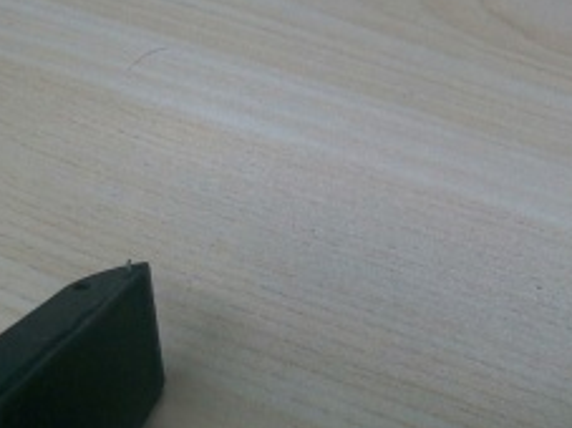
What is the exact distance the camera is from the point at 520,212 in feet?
0.35

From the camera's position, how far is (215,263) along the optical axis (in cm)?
11.1

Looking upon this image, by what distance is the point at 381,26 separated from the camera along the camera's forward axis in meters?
0.14

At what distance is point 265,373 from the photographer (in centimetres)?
9.8

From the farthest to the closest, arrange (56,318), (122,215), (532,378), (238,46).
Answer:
(238,46) → (122,215) → (532,378) → (56,318)

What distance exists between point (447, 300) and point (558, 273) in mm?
23

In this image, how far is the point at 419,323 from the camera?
0.10 m

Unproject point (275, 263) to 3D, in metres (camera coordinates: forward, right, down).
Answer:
(0.109, -0.002, 0.010)

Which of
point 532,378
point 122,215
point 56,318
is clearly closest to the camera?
point 56,318

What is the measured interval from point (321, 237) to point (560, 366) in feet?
0.17

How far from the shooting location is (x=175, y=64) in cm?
14.0

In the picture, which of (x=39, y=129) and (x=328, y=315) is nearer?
(x=328, y=315)

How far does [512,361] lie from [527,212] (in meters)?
0.03

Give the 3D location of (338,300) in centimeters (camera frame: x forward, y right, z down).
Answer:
(10.3, 1.0, 1.7)

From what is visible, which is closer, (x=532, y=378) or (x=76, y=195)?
(x=532, y=378)

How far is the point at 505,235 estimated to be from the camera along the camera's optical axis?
0.10 m

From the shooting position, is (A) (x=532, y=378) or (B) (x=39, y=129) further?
(B) (x=39, y=129)

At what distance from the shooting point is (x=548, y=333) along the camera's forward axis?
0.308 feet

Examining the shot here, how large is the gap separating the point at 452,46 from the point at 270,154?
53mm

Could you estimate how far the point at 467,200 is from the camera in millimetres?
110

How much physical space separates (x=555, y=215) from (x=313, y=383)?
5.9 centimetres

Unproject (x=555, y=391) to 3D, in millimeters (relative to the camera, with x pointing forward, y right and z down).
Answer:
(88, 47, 31)
